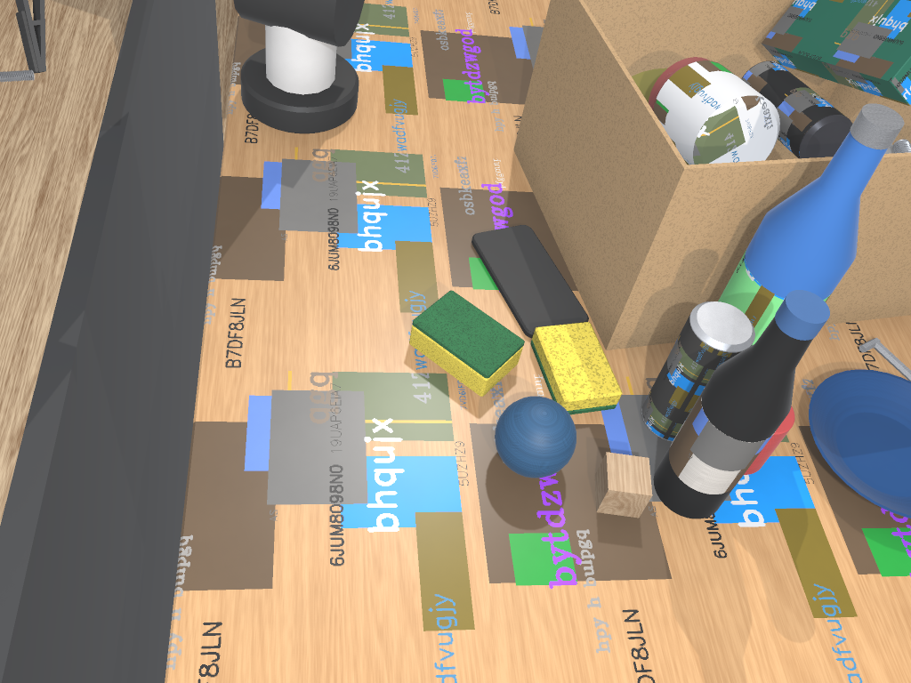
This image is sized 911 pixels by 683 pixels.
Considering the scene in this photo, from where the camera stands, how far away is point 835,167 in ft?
2.149

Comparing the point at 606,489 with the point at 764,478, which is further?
the point at 764,478

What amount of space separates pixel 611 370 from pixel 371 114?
43.7 centimetres

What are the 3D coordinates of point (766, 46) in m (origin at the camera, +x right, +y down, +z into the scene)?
(0.332, -0.315, 0.963)

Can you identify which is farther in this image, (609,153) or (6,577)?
(609,153)

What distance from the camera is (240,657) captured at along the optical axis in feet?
2.038

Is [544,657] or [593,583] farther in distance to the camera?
[593,583]

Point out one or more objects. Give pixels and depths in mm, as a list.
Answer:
- can (800, 112): 827 mm
- jar (713, 114): 797 mm

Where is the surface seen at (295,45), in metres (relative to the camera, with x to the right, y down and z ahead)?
(-0.167, -0.308, 0.939)

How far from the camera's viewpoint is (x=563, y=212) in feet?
3.008

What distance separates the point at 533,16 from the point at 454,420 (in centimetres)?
69.4

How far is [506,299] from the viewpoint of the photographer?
872 millimetres

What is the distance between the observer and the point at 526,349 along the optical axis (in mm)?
842

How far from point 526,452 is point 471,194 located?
1.196 feet

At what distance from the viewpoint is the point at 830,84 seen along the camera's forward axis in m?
1.078

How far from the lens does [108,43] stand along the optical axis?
93.79 inches

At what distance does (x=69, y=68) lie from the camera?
2291 mm

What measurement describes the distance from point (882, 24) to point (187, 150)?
0.829m
